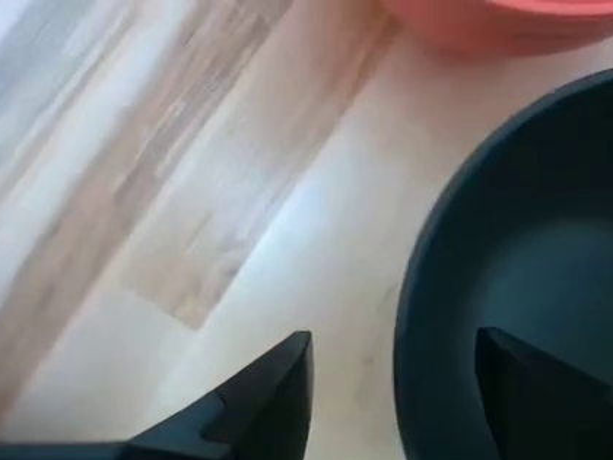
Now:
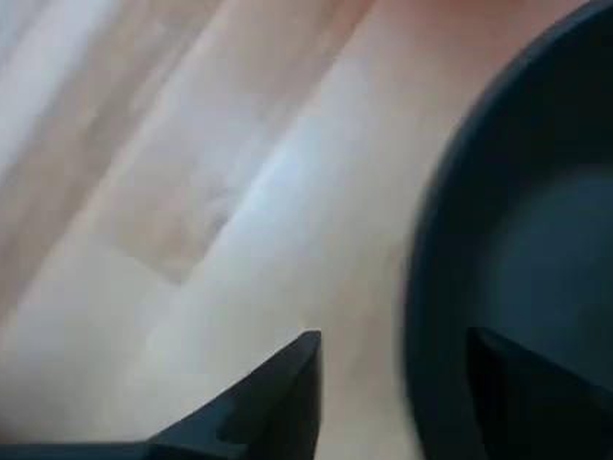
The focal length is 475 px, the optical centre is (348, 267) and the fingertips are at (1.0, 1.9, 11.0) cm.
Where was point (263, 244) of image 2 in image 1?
[270, 289]
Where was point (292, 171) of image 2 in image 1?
[297, 226]
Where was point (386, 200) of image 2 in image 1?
[381, 251]
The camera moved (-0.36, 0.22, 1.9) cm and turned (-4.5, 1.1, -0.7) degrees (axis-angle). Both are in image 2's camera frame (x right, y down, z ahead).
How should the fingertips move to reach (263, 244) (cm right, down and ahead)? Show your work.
Match in image 1: (270, 289)
Lens distortion: small
With the camera's turn undone = (270, 289) rotated by (4.5, -1.1, 0.7) degrees = (261, 251)
Disparity in y = 251 − 244 = 7 px, too small to triangulate
Depth by eye ≈ 16.8 cm
Right of the camera = (x − centre x) × depth ÷ focal length = (263 − 348) × 16.8 ÷ 475 = -3.0 cm
Down from the camera = (y − centre y) × depth ÷ focal length = (244 − 267) × 16.8 ÷ 475 = -0.8 cm
From the fingertips = (right, down, depth) − fingertips = (-3.0, -0.8, 16.8) − (1.0, 1.9, 11.0) = (-4.0, -2.7, 5.8) cm
Would the fingertips close on that exact spot? no
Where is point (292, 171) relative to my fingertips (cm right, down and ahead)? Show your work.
Match in image 1: (297, 226)
Lens distortion: small
With the camera's turn undone = (297, 226) rotated by (4.5, -1.1, 0.7) degrees = (288, 187)
Disparity in y = 187 − 171 = 16 px
Pixels from centre = 187 − 267 = -80 px
Depth = (focal length × move down − pixels from centre × move ahead) ÷ disparity = (475 × 0.22 − (-80) × 1.9) ÷ 16 = (104.5 − (-152)) ÷ 16 = 256.5 ÷ 16 = 16.0 cm
Right of the camera = (x − centre x) × depth ÷ focal length = (292 − 348) × 16.0 ÷ 475 = -1.9 cm
Down from the camera = (y − centre y) × depth ÷ focal length = (171 − 267) × 16.0 ÷ 475 = -3.2 cm
From the fingertips = (right, down, depth) − fingertips = (-1.9, -3.2, 16.0) − (1.0, 1.9, 11.0) = (-2.9, -5.1, 5.0) cm
Would the fingertips close on that exact spot? no
